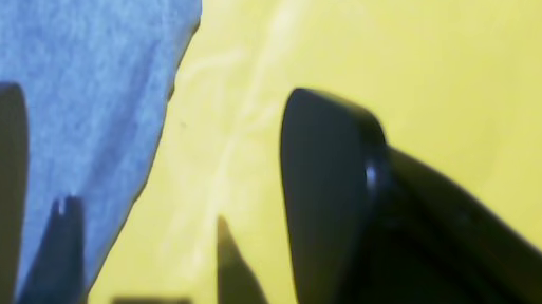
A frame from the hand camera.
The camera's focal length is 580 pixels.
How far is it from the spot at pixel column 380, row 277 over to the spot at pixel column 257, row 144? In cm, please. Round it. 19 centimetres
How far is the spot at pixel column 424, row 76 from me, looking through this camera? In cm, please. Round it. 31 centimetres
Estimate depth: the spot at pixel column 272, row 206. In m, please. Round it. 0.28 metres
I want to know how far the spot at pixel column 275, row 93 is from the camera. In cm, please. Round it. 28 centimetres
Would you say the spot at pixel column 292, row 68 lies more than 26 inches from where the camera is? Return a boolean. False
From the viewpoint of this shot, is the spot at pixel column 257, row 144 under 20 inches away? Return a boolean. True
